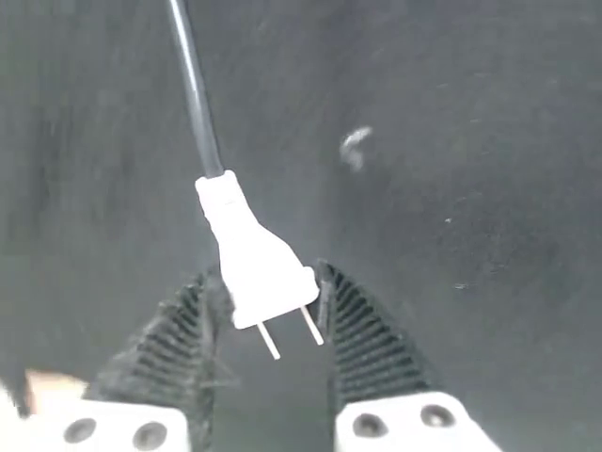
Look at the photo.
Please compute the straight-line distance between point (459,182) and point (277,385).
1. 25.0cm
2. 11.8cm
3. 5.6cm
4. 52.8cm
2

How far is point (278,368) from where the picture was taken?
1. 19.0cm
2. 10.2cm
1

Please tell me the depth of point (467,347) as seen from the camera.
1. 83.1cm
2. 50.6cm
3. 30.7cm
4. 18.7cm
4

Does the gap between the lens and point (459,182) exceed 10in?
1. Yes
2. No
2

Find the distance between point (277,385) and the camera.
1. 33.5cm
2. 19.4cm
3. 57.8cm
2

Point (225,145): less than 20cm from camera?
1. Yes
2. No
1

